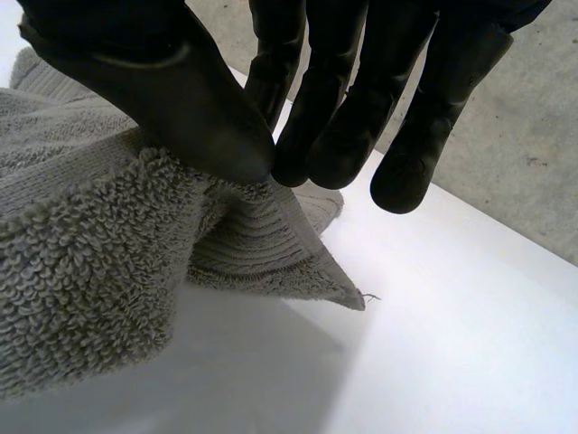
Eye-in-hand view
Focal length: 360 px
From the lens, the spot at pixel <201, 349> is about 186 millimeters away.
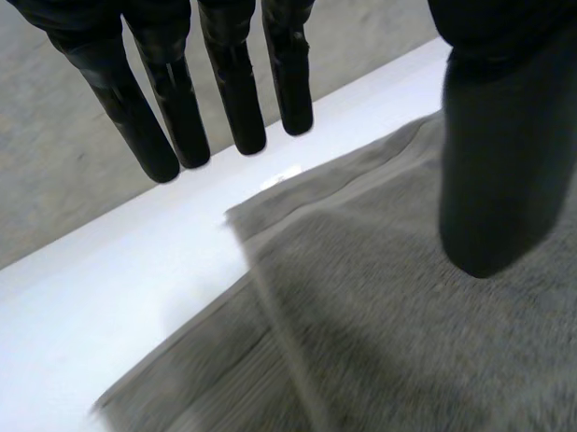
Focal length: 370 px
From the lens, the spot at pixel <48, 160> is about 573 millimeters away.
